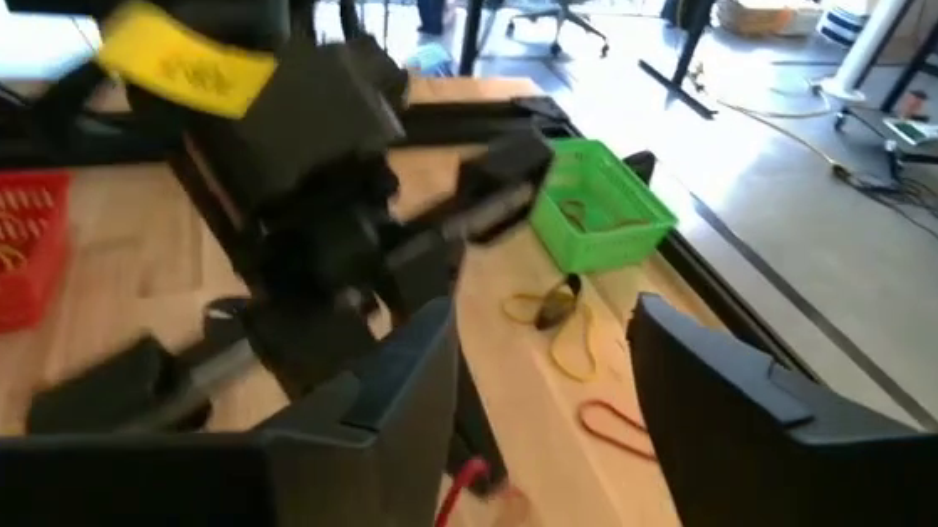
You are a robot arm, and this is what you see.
<question>How far do I need to slide sideways to line up with the red basket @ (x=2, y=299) in cm? Number only. Count right as positive.</question>
<answer>-32.5</answer>
<question>Would a 50 centimetres advance of the TCP along its approach vector fall short of the red basket? Return a boolean.</question>
<answer>False</answer>
